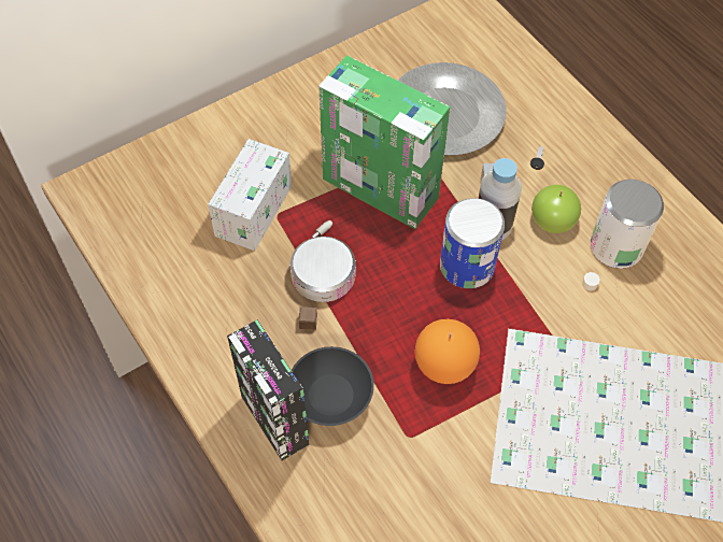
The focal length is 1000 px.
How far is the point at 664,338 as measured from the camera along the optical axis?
4.198ft

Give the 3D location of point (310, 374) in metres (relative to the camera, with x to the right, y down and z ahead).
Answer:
(-0.063, 0.129, 1.239)

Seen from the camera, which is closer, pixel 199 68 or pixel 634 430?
pixel 634 430

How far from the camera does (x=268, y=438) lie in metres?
1.20

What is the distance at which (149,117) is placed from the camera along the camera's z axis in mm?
1532

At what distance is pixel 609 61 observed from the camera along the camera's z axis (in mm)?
2530

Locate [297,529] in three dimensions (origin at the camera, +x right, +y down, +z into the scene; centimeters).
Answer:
(-7.4, 29.8, 114.9)

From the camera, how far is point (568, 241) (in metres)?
1.36

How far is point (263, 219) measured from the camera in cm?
133.0

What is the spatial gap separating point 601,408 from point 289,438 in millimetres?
390

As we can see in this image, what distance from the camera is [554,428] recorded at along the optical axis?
1.21 meters

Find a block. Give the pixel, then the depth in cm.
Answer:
(308, 317), 126.8 cm

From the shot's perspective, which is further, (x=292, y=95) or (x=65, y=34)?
(x=292, y=95)

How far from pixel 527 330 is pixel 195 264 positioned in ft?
1.47

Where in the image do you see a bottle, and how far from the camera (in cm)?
(502, 190), 126.8 cm

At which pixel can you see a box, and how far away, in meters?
[251, 195], 1.298 meters

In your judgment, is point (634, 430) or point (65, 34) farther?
point (65, 34)

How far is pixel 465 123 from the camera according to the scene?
4.776ft

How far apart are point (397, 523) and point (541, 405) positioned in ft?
0.77

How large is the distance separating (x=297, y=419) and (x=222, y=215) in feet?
1.05
